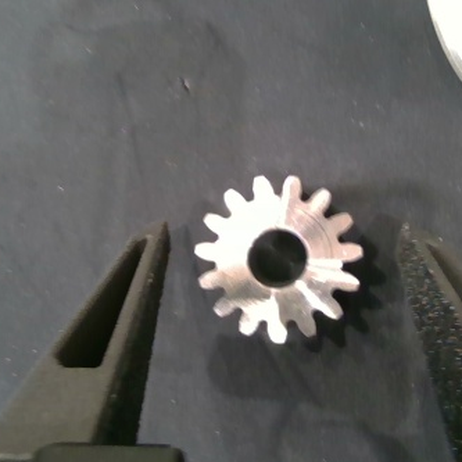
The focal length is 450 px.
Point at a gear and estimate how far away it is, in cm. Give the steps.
Location: (268, 289)
Opposite edges: (231, 216), (341, 313)
Size in pixels = √((341 − 231)² + (313 − 216)²) = 147 px
Actual size ≈ 3.8 cm
Distance = focal length × actual size ÷ size in pixels = 450 × 3.8 ÷ 147 = 11.6 cm
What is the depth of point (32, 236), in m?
0.15
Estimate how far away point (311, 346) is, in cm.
14.0
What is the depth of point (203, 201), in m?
0.14
